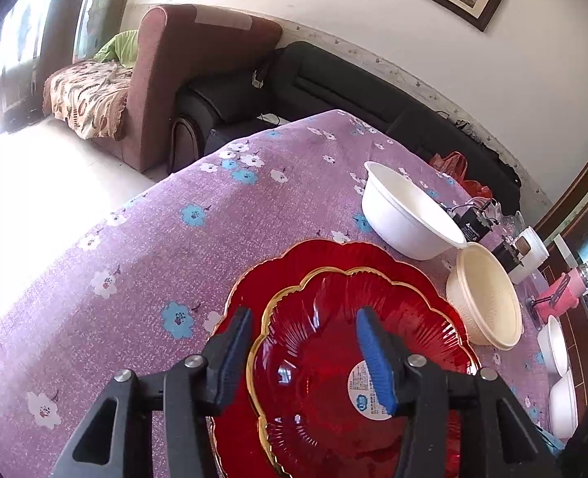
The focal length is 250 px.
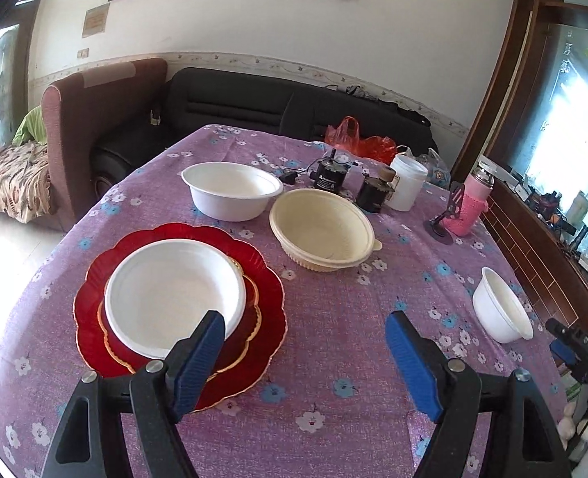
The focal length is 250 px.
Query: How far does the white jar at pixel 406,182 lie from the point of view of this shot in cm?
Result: 48.4
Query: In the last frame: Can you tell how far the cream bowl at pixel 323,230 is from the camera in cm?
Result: 39.4
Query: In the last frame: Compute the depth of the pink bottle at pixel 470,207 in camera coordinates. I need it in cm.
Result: 46.7
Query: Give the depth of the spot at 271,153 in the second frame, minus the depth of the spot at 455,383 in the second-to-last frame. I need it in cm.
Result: 54.3
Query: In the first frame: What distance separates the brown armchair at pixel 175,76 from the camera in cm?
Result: 90.4
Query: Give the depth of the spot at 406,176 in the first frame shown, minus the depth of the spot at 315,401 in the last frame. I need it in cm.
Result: 26.3
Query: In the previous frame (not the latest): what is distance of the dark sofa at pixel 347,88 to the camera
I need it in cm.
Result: 123.7
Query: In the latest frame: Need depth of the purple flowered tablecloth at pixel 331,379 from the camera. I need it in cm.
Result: 22.0
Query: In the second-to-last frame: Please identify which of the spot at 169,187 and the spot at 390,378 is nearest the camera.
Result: spot at 390,378
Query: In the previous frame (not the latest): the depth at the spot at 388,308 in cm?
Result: 17.0
